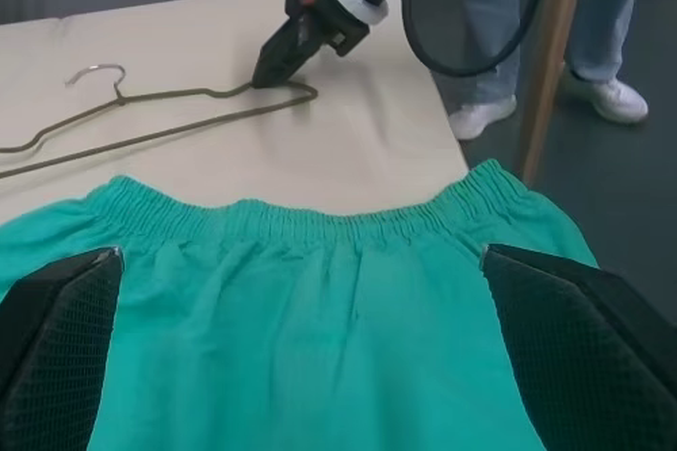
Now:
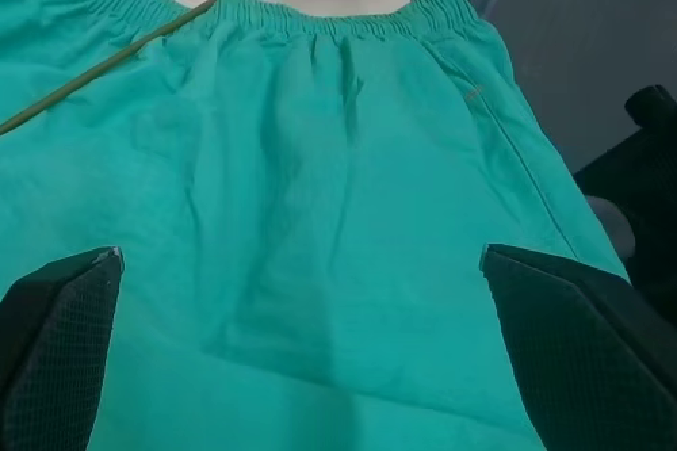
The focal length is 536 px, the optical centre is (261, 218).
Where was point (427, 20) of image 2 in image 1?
[461, 208]
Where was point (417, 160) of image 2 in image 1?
[426, 393]
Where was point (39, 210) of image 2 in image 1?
hidden
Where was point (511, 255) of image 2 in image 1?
on the gripper
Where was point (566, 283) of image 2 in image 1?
on the gripper
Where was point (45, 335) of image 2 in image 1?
on the gripper
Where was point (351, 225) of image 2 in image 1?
out of view
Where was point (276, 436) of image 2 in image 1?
out of view
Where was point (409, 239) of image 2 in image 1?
out of view
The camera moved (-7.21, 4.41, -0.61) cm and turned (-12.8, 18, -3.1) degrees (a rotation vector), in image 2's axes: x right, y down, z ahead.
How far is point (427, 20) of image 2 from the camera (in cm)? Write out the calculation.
In image 1: (461, 208)
Lens distortion: small
Without the rotation = (461, 208) rotated by (12.8, -18, 3.1) degrees = (290, 95)
Parallax in x = 290 - 427 = -137 px
Pixels from centre = 290 - 261 = 29 px
Depth = (focal length * move right - pixels from centre * move ahead) / parallax = (536 * (-7.21) - 29 * (-0.61)) / (-137) = (-3864.56 - (-17.69)) / (-137) = -3846.87 / (-137) = 28.1 cm
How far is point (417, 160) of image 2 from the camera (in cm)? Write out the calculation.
In image 1: (426, 393)
Lens distortion: small
Without the rotation = (426, 393) rotated by (12.8, -18, 3.1) degrees = (243, 266)
Parallax in x = 243 - 417 = -174 px
Pixels from centre = 243 - 261 = -18 px
Depth = (focal length * move right - pixels from centre * move ahead) / parallax = (536 * (-7.21) - (-18) * (-0.61)) / (-174) = (-3864.56 - 10.98) / (-174) = -3875.54 / (-174) = 22.3 cm
